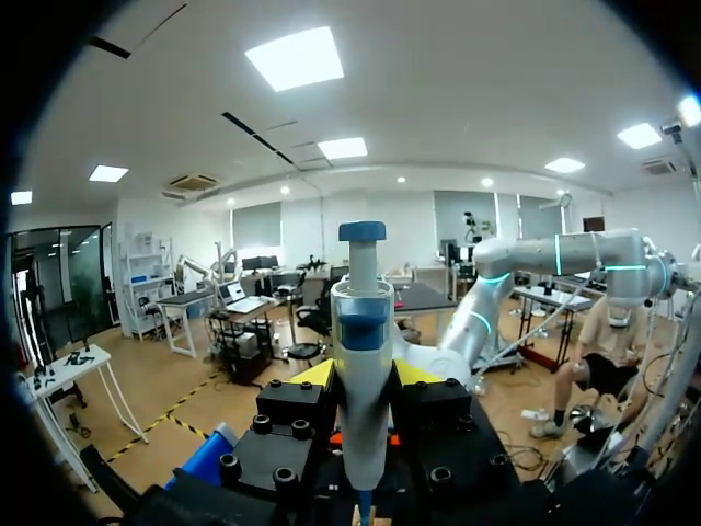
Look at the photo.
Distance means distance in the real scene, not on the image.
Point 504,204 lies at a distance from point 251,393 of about 638cm.
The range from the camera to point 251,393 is 177cm.
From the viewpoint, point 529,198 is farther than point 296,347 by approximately 265cm.
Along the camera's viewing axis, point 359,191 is 518cm out.
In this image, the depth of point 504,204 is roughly 499cm.
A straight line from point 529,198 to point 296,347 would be 628cm long.
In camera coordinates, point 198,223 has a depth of 459cm.
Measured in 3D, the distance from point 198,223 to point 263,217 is 172cm.
